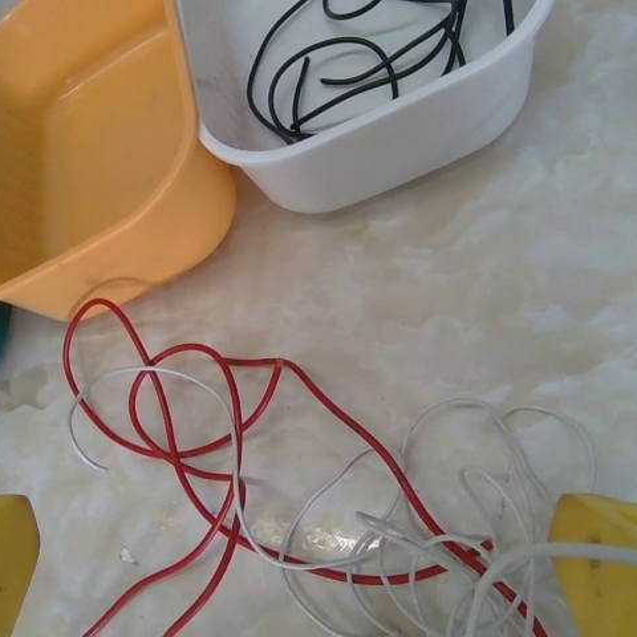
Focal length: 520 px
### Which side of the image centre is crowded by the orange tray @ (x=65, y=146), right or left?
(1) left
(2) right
1

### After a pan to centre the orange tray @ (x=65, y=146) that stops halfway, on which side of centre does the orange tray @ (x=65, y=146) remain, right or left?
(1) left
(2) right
1

